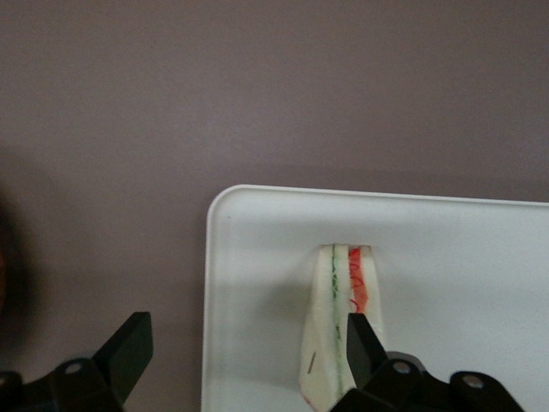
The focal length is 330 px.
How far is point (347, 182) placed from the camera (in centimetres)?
30.7

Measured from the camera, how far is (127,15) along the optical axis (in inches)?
11.62

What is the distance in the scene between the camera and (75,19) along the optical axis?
29.6 centimetres

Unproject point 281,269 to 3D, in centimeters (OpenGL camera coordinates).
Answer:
(0.5, -5.5, -31.4)

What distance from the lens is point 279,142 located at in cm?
30.4

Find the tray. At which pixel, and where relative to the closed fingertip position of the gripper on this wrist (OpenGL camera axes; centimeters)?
[454, 249], offset (17.8, 1.6, -14.6)

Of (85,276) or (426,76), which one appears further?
(85,276)

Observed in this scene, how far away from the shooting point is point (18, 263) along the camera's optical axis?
0.317 metres

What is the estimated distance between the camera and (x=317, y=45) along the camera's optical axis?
0.296 meters

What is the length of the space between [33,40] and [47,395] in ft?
1.070

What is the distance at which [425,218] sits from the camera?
307 millimetres

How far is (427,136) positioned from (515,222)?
116 mm

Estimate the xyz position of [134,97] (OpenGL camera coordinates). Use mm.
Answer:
(-130, 103, -302)

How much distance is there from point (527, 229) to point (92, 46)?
17.03 inches

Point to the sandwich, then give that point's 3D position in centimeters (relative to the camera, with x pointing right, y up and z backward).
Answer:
(333,330), at (4.6, -9.7, -26.9)

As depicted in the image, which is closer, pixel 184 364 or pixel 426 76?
pixel 426 76

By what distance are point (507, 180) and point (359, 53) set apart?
17.9cm

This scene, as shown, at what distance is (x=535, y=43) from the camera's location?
11.53 inches
